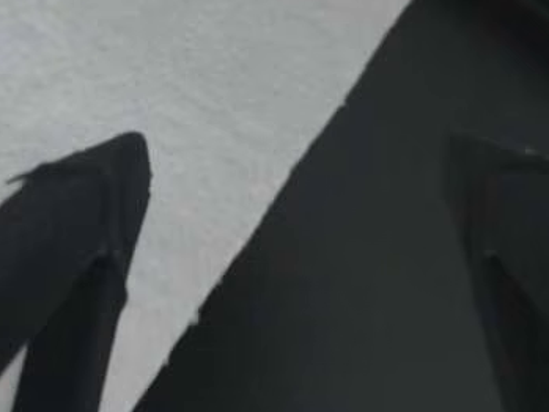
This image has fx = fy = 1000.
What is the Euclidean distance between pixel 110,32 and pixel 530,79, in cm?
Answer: 11.3 cm
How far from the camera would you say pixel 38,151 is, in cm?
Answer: 22.0 cm
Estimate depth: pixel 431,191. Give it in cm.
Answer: 25.1 cm
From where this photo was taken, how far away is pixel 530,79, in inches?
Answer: 10.5 in
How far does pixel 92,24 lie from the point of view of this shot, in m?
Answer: 0.229 m
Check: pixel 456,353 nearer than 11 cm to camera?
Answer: No
